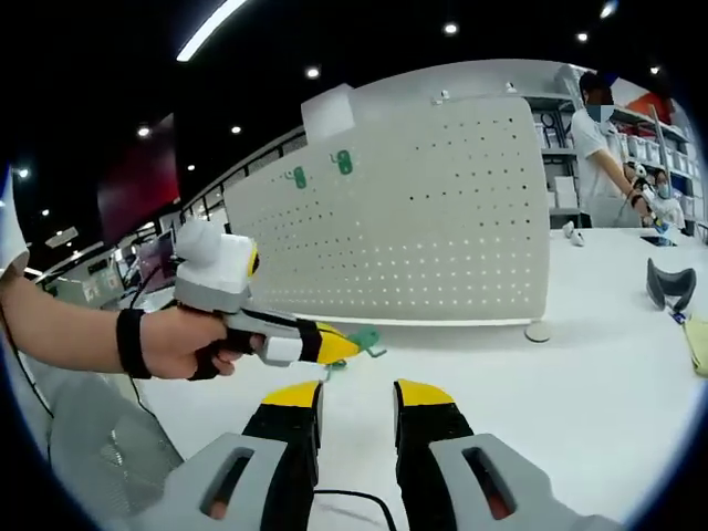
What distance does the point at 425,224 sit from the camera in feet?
1.167

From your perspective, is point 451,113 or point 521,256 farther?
point 521,256

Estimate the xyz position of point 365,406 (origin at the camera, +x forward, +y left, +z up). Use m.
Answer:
(0.270, -0.010, -0.173)

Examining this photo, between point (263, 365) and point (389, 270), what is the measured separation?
0.983 ft

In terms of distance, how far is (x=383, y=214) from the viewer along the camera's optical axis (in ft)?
1.249

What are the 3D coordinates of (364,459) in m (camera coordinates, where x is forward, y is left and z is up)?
(0.191, -0.007, -0.198)

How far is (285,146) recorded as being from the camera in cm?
357.5

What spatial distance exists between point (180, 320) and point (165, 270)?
33.35 inches

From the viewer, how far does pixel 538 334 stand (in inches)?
11.39

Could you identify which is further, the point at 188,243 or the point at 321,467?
the point at 321,467

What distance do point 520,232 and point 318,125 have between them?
9.844 feet

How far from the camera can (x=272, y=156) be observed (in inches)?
148.15

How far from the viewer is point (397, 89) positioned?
7.156 ft

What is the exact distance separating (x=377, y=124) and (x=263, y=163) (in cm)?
444.8

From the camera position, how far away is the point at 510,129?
0.779 ft

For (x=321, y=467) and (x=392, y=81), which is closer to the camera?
(x=321, y=467)

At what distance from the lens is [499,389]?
229mm

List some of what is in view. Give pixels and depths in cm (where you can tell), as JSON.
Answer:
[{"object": "pegboard", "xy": [431, 221], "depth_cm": 34.9}, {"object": "person", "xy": [603, 127]}, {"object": "green hook", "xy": [364, 340], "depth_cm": 24.0}]
